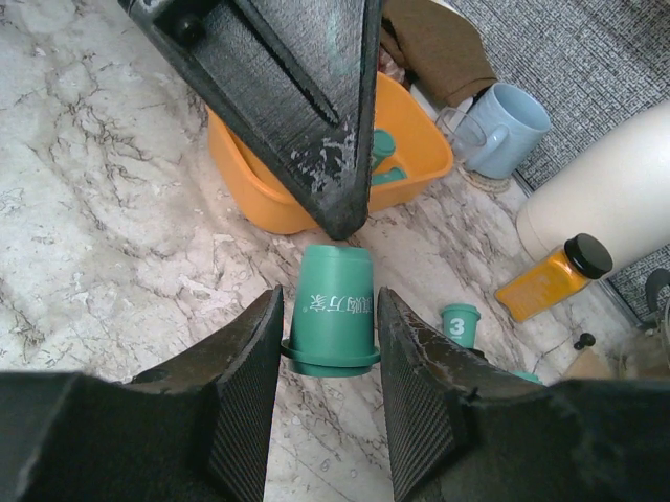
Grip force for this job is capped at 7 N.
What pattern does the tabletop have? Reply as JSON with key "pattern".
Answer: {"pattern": "marbled"}
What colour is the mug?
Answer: Light blue
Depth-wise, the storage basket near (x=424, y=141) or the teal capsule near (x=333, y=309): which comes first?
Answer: the teal capsule
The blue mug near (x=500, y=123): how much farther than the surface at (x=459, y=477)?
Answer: around 432 millimetres
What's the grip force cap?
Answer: 7 N
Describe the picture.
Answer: A black gripper holds a small green cup above a marbled surface, with an orange basket, a light blue mug and a yellow bottle with a black lid behind it.
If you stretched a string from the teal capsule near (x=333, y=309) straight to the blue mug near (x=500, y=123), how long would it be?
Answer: around 448 millimetres
